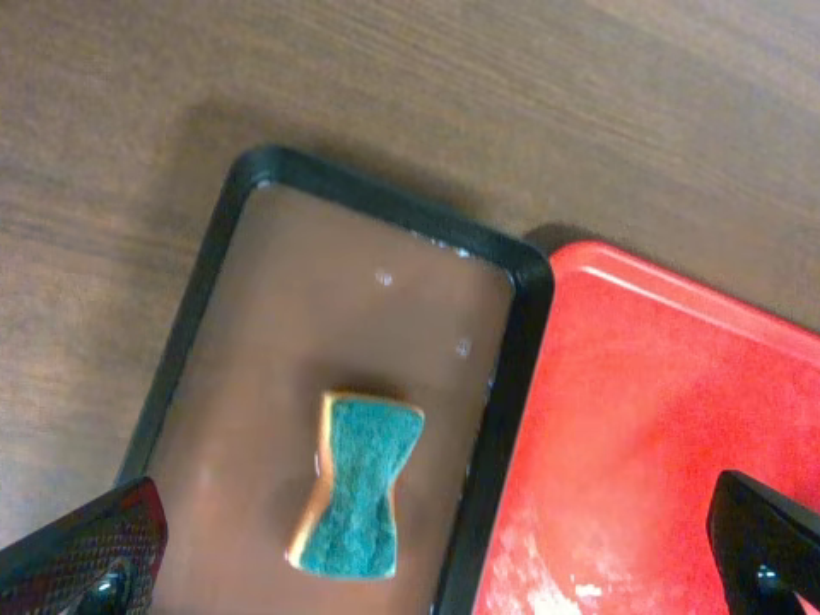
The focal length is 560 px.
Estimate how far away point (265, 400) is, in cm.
29.9
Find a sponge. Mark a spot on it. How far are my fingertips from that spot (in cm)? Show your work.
Where the fingertips would meet: pixel (435, 505), depth ≈ 9.5 cm
Sponge: pixel (357, 509), depth ≈ 28.2 cm
Ahead = object depth - fingertip depth = 28.2 - 9.5 = 18.7 cm
Right of the fingertips ≈ -4.2 cm
Down from the fingertips ≈ 6.9 cm
Straight-line distance = √(ahead² + right² + down²) = √(18.7² + (-4.2)² + 6.9²) = 20.4 cm
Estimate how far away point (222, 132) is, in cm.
30.8
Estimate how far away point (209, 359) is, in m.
0.292
